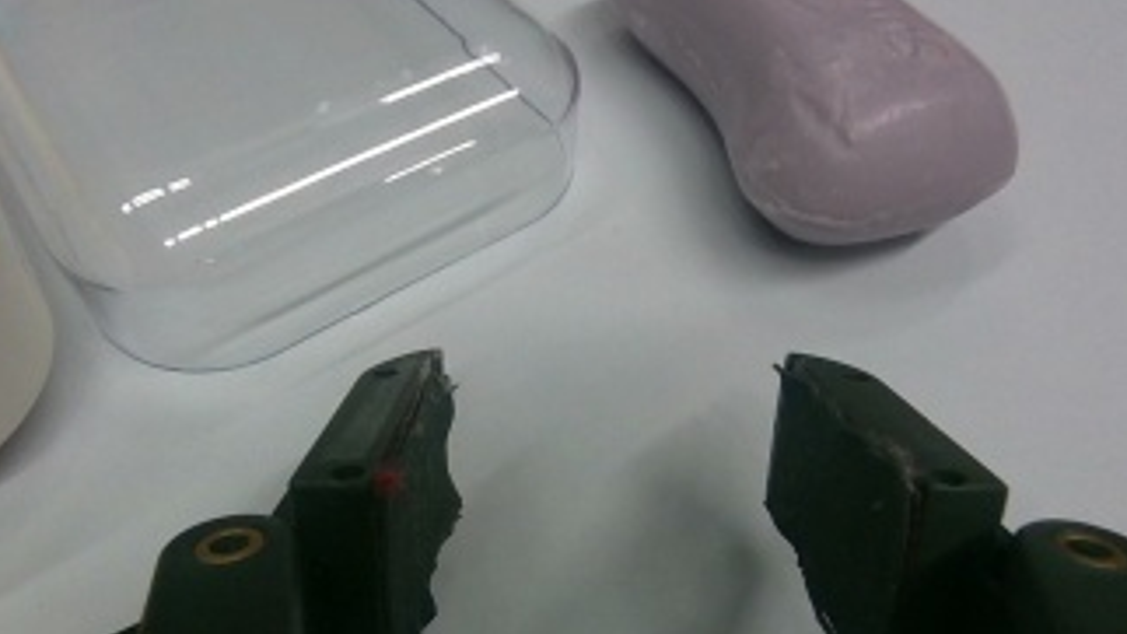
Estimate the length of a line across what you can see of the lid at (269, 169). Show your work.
True size ≈ 10.7 cm
Endpoints: (12, 169), (565, 169)
Apparent size = 565 - 12 = 553 px
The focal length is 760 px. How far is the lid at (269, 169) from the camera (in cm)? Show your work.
Distance from the camera = focal length × true size / apparent size = 760 × 10.7 / 553 = 14.7 cm
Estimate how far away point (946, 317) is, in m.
0.139
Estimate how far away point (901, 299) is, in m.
0.140
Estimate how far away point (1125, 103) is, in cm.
17.5
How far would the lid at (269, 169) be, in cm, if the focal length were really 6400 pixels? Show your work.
Distance from the camera = focal length × true size / apparent size = 6400 × 10.7 / 553 = 123.8 cm
